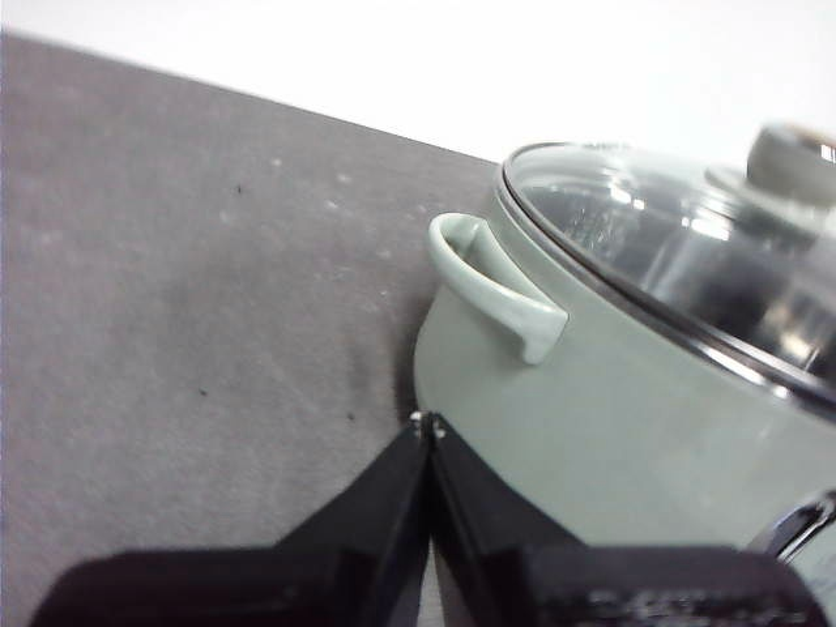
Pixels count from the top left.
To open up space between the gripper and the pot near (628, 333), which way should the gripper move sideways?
left

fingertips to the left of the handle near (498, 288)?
yes

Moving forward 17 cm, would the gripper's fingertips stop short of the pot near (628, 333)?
no

